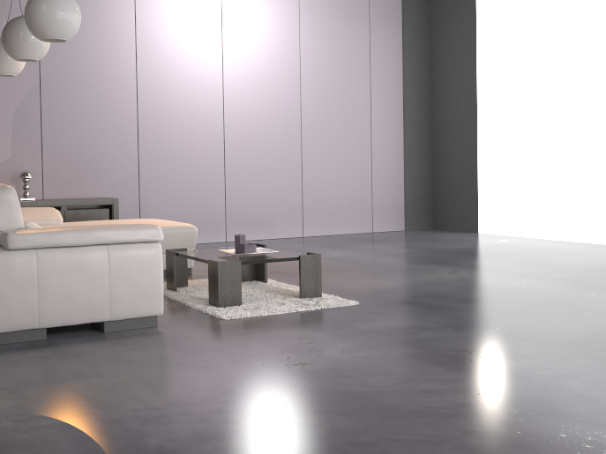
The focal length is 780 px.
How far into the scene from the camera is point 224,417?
2597 millimetres

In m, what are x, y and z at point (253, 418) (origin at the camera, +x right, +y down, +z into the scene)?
(-0.16, 0.63, 2.58)

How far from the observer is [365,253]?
7.48m

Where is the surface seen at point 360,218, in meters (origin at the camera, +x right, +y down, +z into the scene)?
(0.71, -0.11, 9.72)

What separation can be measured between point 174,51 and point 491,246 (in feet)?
13.0

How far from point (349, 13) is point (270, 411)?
299 inches

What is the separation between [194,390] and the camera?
9.55 feet

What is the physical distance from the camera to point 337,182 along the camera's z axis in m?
9.54

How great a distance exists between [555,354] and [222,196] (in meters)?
5.83

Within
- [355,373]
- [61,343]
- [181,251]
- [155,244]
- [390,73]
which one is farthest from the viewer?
[390,73]

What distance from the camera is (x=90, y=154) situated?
8044 millimetres

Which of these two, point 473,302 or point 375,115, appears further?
point 375,115

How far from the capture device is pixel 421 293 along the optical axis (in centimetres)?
505

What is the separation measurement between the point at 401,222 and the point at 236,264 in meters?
5.69

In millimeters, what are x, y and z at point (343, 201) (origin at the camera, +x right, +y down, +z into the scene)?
(497, -316, 9591)

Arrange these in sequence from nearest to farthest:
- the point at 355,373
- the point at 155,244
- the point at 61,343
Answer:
1. the point at 355,373
2. the point at 61,343
3. the point at 155,244

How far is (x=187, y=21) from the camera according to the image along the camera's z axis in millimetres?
8472

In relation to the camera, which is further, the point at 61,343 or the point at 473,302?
the point at 473,302

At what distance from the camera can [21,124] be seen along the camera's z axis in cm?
769

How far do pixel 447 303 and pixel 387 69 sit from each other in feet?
18.7

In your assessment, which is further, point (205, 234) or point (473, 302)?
point (205, 234)

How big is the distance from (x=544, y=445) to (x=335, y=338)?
1.57 m

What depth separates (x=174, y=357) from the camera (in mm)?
3431
